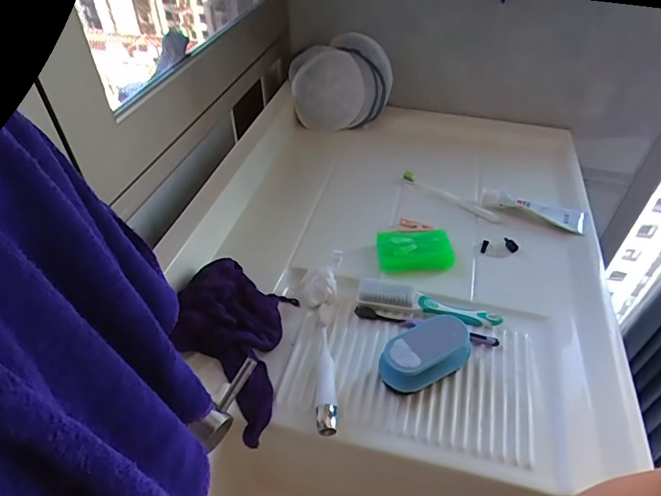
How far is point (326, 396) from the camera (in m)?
0.530
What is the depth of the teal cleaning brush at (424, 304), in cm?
58.9
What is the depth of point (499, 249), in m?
0.668
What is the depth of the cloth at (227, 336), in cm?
55.0
